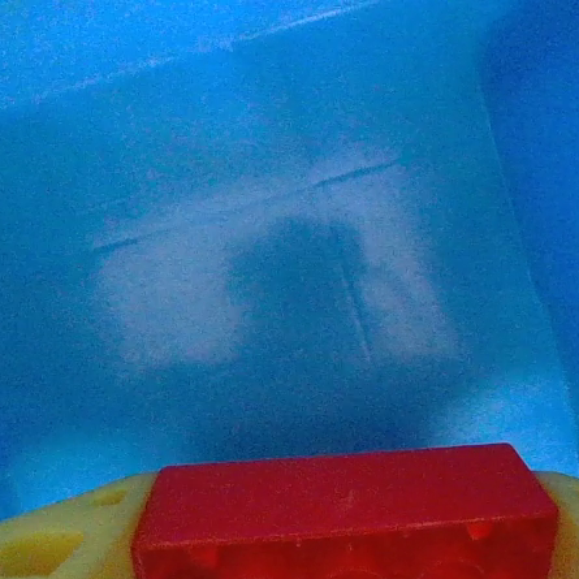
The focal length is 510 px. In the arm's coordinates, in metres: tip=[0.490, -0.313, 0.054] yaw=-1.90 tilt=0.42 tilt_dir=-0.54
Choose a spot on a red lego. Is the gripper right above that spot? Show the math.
Red lego: pixel (432, 536)
Where the gripper would land: (346, 505)
Offset right in the picture ≈ 0.010 m
Offset up in the picture ≈ 0.004 m
Picture right, in the arm's axes = (cos(yaw), sin(yaw)) = (cos(-1.90), sin(-1.90)) = (-0.323, -0.946)
Picture up, in the arm's axes = (-sin(yaw), cos(yaw)) = (0.946, -0.323)
Move = offset right × picture right + offset up × picture up = 0.010 × (-0.323, -0.946) + 0.004 × (0.946, -0.323) = (0.001, -0.011) m
Target = tip + move = (0.490, -0.313) + (0.001, -0.011) = (0.491, -0.324) m
Distance to move = √(0.001² + (-0.011)²) = 0.011 m
Lined up (within 0.02 m)? 0.011 < 0.02, so yes
